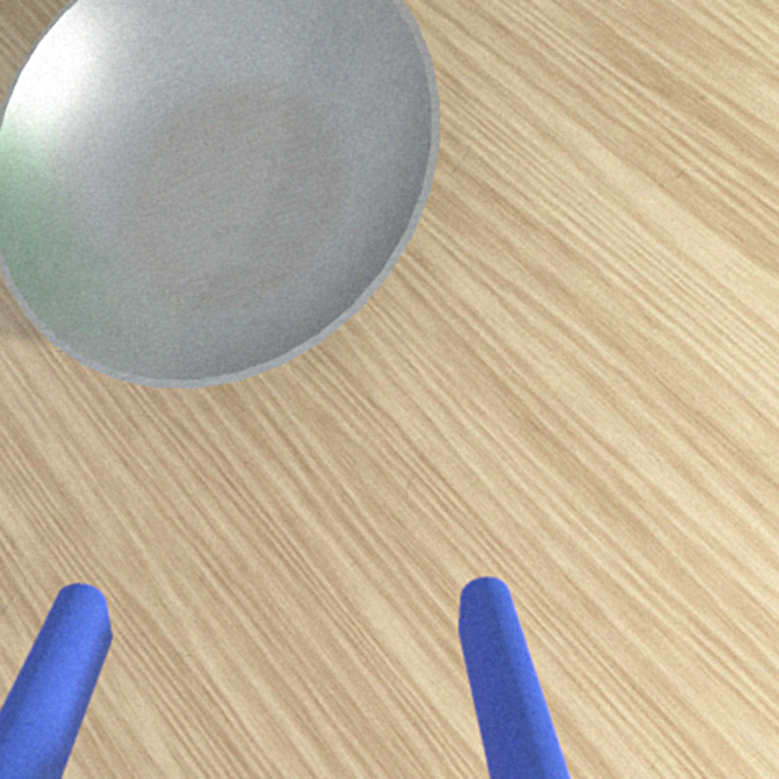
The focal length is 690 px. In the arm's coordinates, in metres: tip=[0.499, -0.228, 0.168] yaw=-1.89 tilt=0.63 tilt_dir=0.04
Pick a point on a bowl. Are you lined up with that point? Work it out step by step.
Bowl: pixel (213, 156)
Spot straight below the gripper: (402, 534)
Error right in the image ~ -0.077 m
Error up in the image ~ 0.156 m
Image right, in the arm's axes = (cos(yaw), sin(yaw)) = (cos(-1.89), sin(-1.89)) = (-0.314, -0.949)
Image up, in the arm's axes = (-sin(yaw), cos(yaw)) = (0.949, -0.314)
Move = error right * image right + error up * image up = -0.077 * (-0.314, -0.949) + 0.156 * (0.949, -0.314) = (0.172, 0.024) m
New position = tip + move = (0.499, -0.228) + (0.172, 0.024) = (0.671, -0.204) m
Length of the move = sqrt(0.172**2 + 0.024**2) = 0.174 m
Lined up (within 0.02 m)? 0.174 >= 0.02, so no
